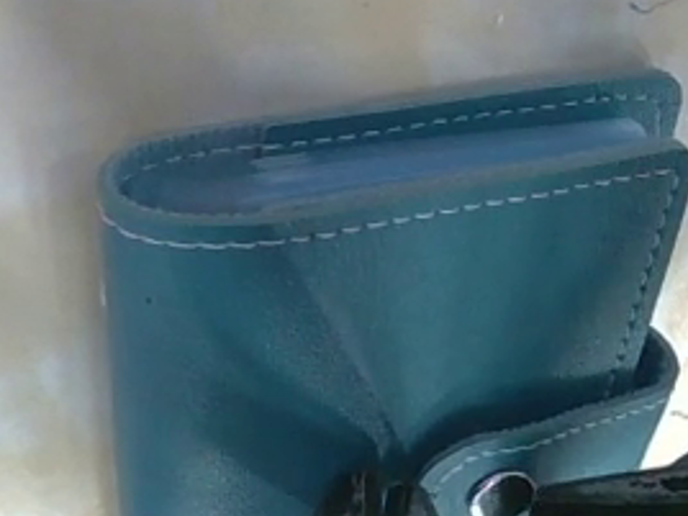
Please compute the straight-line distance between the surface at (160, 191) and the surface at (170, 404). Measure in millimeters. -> 26 millimeters
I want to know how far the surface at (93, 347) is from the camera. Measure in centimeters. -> 13.8 centimeters, roughly.
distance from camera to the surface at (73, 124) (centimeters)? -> It's 12.2 centimeters away.
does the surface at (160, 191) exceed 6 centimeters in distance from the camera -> yep
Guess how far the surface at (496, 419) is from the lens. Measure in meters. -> It's about 0.146 meters away.
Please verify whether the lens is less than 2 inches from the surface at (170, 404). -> nope
